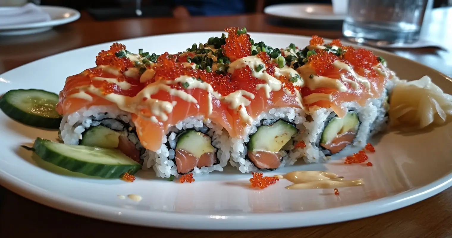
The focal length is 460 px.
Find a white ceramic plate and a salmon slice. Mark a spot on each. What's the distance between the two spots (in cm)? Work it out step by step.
White ceramic plate: at (304, 12), depth ~ 45.7 cm
Salmon slice: at (348, 75), depth ~ 20.4 cm
Difference across the image ~ 9.0 cm
Depth difference = 45.7 - 20.4 = 25.3 cm
Straight-line distance = sqrt(difference across the image**2 + depth difference**2) = sqrt(9.0**2 + 25.3**2) = 26.9 cm
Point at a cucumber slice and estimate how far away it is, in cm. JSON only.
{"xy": [86, 159], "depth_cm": 17.4}
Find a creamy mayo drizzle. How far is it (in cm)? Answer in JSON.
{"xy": [317, 180], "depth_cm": 18.6}
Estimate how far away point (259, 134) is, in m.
0.198
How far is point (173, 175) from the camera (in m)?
0.189
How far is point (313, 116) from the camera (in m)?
0.200
